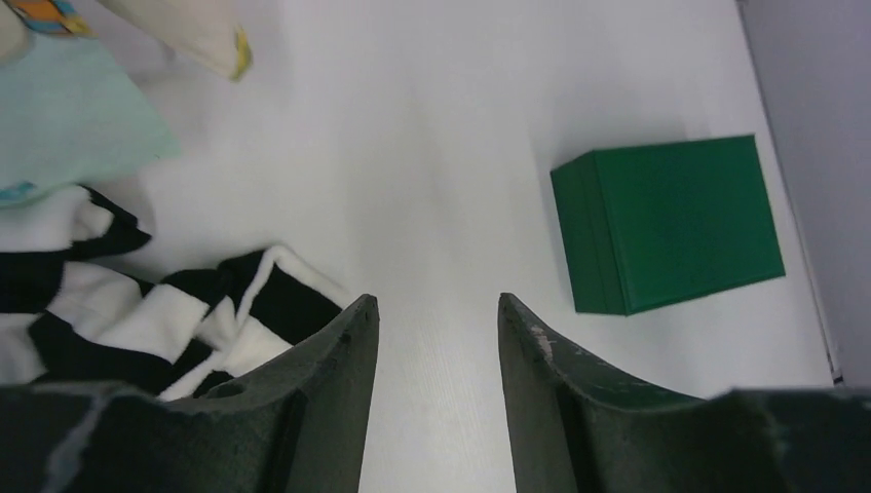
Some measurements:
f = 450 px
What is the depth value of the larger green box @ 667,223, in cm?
46.0 centimeters
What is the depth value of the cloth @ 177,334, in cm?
32.7 centimeters
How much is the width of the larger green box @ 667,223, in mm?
165 millimeters
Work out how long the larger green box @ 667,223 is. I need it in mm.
237 millimeters
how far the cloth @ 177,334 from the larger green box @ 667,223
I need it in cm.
46.0 centimeters
